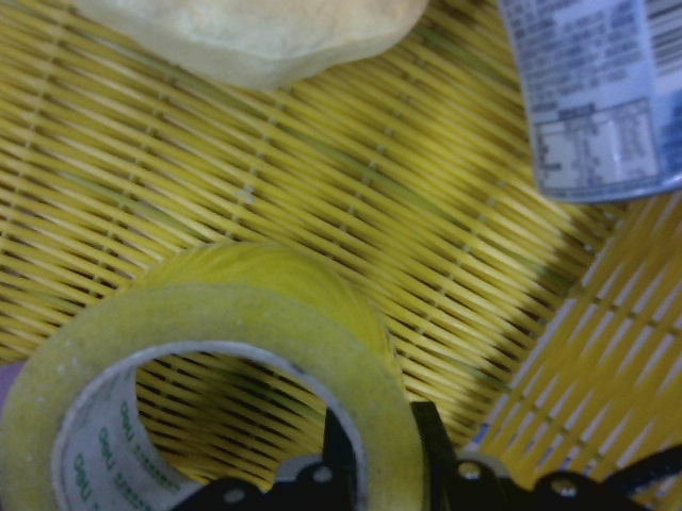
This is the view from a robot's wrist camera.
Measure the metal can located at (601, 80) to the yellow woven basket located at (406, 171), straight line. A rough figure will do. 6 centimeters.
